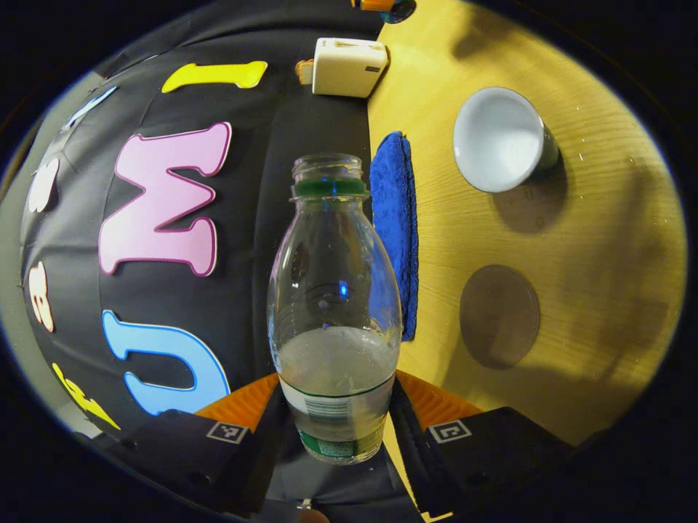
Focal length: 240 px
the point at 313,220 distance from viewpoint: 8 centimeters.
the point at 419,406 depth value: 9 centimeters.
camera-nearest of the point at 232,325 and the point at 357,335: The point at 357,335.
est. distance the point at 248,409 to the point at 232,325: 34 centimeters.
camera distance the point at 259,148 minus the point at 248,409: 30 centimeters.
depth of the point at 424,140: 27 centimeters.
